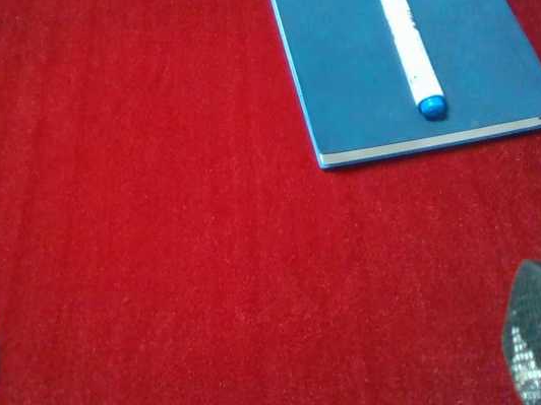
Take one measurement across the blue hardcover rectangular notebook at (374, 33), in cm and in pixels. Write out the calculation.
Real size ≈ 15.5 cm
Opposite edges: (285, 51), (510, 8)
Size in the image = √((510 - 285)² + (51 - 8)²) = 229 px
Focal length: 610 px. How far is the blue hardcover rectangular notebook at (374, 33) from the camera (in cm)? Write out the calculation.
Depth = focal length × real size / size in the image = 610 × 15.5 / 229 = 41.3 cm
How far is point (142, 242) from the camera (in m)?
0.370
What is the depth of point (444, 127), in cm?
38.1
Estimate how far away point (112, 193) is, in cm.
38.7
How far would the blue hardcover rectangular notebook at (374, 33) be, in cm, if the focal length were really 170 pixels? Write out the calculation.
Depth = focal length × real size / size in the image = 170 × 15.5 / 229 = 11.5 cm
